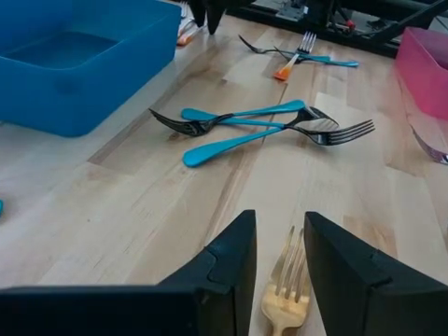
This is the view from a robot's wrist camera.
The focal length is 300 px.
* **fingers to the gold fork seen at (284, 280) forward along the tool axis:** 7 centimetres
